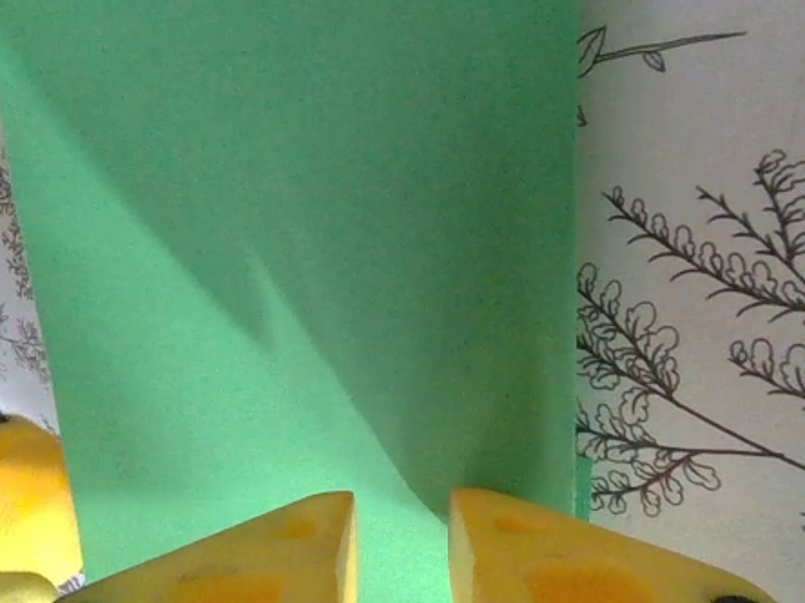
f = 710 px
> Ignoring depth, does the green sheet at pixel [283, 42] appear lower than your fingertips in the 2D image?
no
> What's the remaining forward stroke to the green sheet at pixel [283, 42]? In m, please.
0.030 metres
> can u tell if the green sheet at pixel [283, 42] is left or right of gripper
left
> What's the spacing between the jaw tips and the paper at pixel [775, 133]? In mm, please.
65 millimetres
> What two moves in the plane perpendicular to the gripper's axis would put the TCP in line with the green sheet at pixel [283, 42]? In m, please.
left: 0.016 metres / up: 0.057 metres
